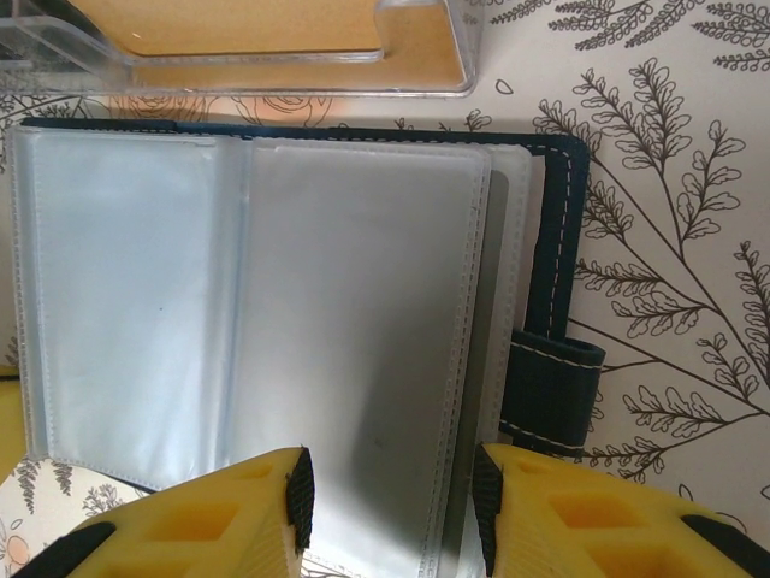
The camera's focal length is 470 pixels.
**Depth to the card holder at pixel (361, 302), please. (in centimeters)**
Approximately 10.2 centimetres.

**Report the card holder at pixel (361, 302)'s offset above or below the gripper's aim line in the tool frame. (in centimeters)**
Up: 2.6 centimetres.

